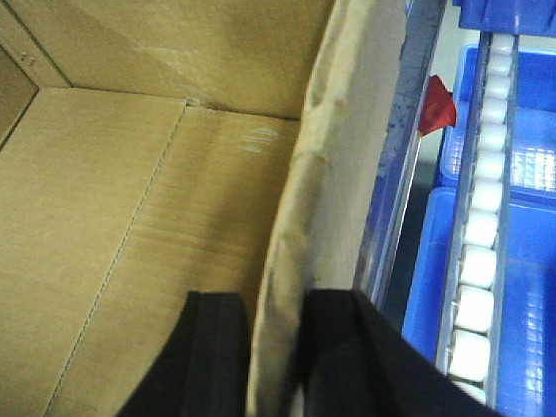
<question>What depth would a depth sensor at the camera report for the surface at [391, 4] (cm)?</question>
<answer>15.6</answer>
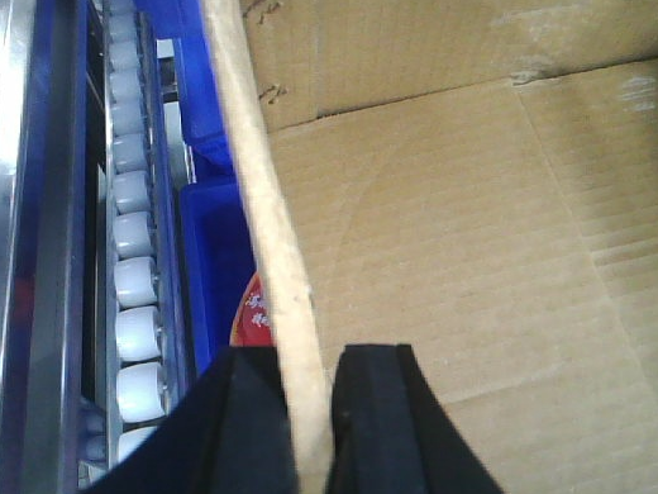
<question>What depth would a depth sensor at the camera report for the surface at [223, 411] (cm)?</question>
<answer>9.4</answer>
